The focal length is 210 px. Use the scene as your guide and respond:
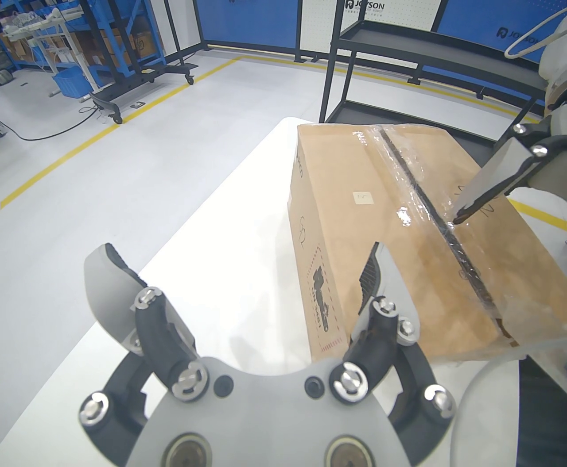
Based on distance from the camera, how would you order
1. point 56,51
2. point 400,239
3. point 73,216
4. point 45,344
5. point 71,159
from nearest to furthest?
point 400,239
point 45,344
point 73,216
point 71,159
point 56,51

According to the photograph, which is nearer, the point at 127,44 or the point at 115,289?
the point at 115,289

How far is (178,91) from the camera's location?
7.282ft

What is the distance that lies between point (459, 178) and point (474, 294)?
14.7 cm

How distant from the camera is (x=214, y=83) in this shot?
91.38 inches

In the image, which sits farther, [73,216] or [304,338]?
[73,216]

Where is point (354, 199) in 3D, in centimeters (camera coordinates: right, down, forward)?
(8.9, -4.0, 22.3)

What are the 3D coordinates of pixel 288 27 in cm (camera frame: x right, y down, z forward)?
(21.6, -254.3, 241.8)

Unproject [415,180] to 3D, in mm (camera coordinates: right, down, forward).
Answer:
(165, -65, 236)

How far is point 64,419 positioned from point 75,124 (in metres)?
2.639

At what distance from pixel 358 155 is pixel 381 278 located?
0.220 meters

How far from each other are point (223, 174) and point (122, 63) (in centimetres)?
216.3

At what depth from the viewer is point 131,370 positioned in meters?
0.071

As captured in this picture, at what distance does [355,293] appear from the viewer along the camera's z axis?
0.560 feet

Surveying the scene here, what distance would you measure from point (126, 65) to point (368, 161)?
10.651 feet

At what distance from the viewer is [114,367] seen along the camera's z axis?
0.258 m

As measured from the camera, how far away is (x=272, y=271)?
1.157ft

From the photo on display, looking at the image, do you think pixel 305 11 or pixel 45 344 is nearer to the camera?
pixel 45 344

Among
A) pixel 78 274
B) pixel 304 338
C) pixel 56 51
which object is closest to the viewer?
pixel 304 338

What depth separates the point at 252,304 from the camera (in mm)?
320

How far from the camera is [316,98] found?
2033 mm

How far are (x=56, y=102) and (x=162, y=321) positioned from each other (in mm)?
3671

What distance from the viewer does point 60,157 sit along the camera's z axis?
1.572 m
